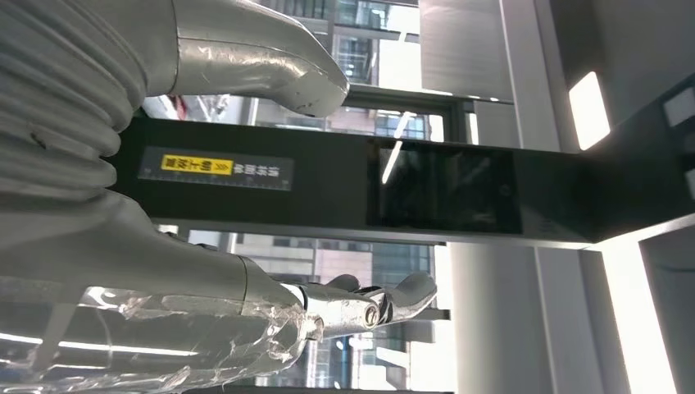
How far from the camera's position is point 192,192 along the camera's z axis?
1.603 ft

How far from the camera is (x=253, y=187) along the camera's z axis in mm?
499

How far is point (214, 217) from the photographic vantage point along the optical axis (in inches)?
18.90

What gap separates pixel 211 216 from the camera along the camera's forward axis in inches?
18.91

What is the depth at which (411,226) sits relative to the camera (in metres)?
0.505

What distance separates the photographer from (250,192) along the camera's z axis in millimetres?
496
